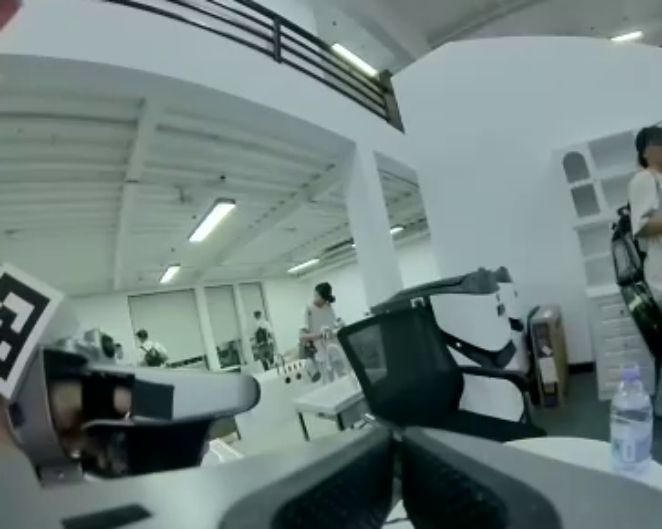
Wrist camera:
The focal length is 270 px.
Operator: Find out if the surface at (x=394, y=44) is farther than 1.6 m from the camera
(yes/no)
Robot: yes
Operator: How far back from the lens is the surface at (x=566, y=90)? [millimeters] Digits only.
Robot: 1573
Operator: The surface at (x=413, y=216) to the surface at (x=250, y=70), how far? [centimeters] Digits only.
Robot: 360.3
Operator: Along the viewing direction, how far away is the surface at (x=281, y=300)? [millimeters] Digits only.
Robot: 5872
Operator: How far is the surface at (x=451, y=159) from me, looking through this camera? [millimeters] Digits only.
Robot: 2433
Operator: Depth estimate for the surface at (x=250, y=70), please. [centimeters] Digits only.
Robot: 167.6
